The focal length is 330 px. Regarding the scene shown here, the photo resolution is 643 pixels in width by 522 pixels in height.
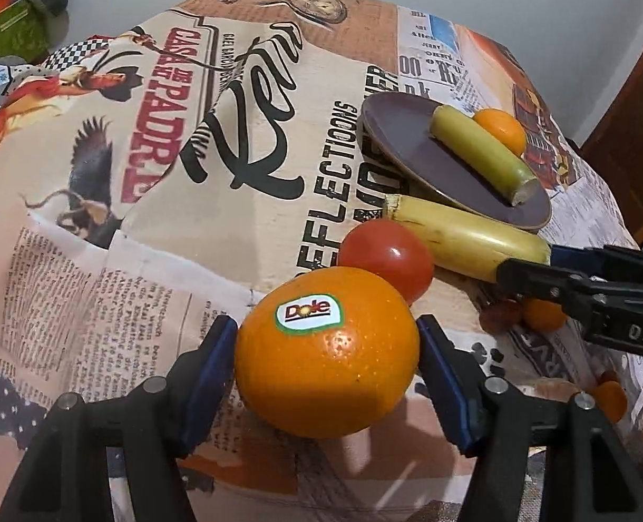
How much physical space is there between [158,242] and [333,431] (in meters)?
0.122

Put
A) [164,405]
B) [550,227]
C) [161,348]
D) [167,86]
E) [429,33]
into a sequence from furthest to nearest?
[429,33] > [550,227] > [167,86] > [161,348] > [164,405]

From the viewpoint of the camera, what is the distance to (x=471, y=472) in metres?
0.122

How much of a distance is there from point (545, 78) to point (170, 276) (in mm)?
2019

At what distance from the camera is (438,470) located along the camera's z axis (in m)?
0.123

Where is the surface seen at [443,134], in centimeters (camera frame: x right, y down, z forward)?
(11.1, -11.4, 26.3)

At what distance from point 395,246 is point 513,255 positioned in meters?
0.077

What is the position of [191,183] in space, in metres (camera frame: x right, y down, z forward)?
(-0.076, -0.044, 0.174)

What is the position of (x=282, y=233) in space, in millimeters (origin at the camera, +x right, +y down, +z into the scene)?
(-23, -16, 188)

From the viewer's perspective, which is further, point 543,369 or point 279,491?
point 543,369

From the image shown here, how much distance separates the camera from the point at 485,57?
0.422m

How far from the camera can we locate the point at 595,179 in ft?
1.113

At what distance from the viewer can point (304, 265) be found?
0.179m

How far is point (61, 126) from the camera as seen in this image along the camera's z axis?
160mm

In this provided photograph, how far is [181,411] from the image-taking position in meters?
0.068

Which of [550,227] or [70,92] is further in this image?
[550,227]

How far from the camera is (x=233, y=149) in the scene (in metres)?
0.209

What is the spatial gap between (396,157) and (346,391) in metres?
0.164

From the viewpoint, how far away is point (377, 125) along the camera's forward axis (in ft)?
0.792

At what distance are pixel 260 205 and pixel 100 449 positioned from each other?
16.2 centimetres

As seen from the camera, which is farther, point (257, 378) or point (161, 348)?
point (161, 348)

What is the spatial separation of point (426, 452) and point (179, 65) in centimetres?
35.0

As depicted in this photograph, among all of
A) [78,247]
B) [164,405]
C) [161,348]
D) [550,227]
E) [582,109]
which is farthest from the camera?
[582,109]
